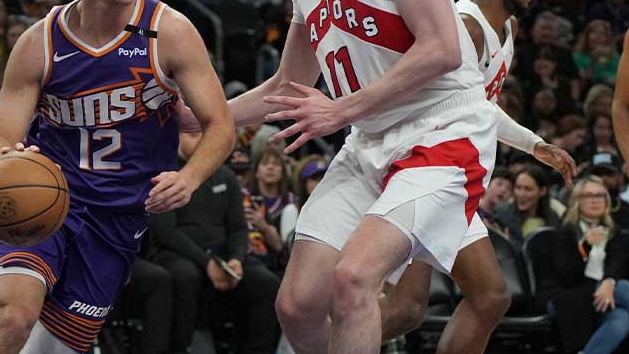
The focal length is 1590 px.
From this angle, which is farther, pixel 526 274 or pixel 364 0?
pixel 526 274

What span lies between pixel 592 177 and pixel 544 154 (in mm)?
5051

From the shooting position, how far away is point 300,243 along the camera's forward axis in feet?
16.2

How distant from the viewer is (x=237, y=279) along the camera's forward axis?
398 inches

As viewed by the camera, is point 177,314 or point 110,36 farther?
point 177,314

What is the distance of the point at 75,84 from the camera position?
5039mm

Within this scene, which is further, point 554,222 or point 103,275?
point 554,222

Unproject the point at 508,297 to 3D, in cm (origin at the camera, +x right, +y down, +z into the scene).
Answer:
(71, 44, 590)

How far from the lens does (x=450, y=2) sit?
478 cm

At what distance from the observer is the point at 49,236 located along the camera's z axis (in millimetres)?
4830

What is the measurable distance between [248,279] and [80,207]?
527 cm

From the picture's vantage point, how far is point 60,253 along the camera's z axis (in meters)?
4.98

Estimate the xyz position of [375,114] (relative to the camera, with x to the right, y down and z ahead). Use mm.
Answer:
(180, -185, 4720)

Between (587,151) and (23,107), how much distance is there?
8.33m

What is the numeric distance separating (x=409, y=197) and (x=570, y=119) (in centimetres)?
827

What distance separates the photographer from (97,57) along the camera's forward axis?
16.5ft

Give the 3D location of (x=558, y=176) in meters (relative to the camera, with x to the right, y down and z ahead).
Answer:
(1.85, -0.01, 12.21)

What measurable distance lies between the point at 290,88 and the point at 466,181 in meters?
0.72

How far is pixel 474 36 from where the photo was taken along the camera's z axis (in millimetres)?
5731

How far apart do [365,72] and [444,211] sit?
491mm

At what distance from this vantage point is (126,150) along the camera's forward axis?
517 centimetres
